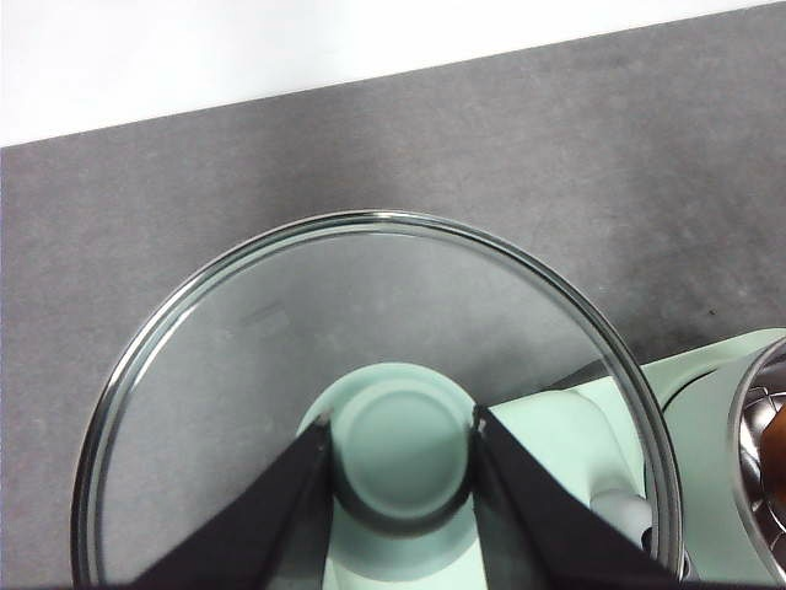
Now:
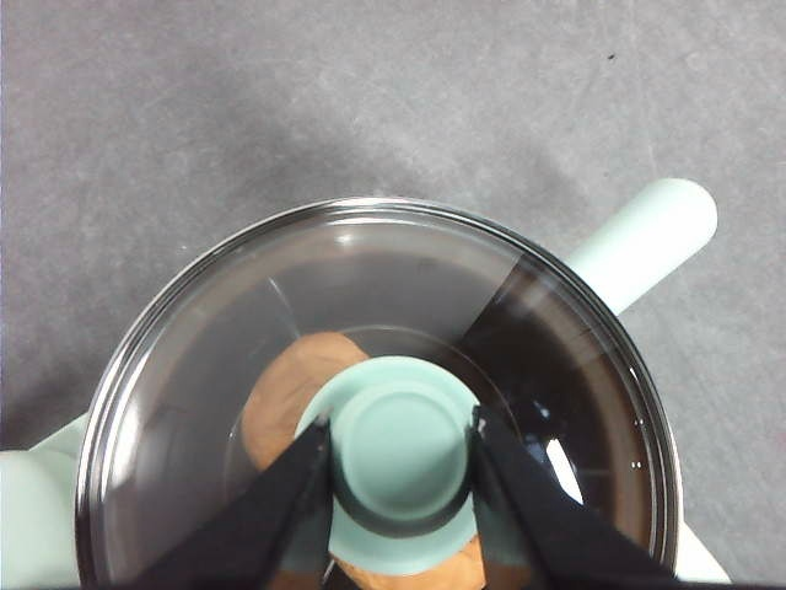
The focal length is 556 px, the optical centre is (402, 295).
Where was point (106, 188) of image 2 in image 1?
[551, 231]
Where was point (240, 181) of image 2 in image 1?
[644, 254]
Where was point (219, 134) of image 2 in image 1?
[632, 216]
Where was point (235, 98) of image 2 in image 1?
[646, 194]
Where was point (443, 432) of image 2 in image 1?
moved
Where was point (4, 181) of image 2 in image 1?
[484, 204]
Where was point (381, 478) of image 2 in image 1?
moved
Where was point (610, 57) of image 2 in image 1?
out of view
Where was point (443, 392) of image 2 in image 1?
moved
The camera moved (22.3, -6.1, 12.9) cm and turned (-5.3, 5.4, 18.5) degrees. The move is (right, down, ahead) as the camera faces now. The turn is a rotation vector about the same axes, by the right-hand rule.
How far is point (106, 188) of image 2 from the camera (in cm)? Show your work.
Match in image 1: (551, 231)
Lens distortion: small
With the camera's turn undone = (551, 231) rotated by (5.3, -5.4, -18.5) degrees = (463, 145)
Disparity in x = 463 - 106 = 357 px
Pixels from centre = 463 - 402 = 61 px
Depth = (focal length * move right - pixels from centre * move ahead) / disparity = (556 * 22.3 - 61 * 12.9) / 357 = (12398.8 - 786.9) / 357 = 11611.9 / 357 = 32.5 cm
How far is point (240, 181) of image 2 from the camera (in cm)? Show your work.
Match in image 1: (644, 254)
Lens distortion: small
With the camera's turn undone = (644, 254) rotated by (5.3, -5.4, -18.5) degrees = (555, 139)
Disparity in x = 555 - 240 = 315 px
Pixels from centre = 555 - 402 = 153 px
Depth = (focal length * move right - pixels from centre * move ahead) / disparity = (556 * 22.3 - 153 * 12.9) / 315 = (12398.8 - 1973.7) / 315 = 10425.1 / 315 = 33.1 cm
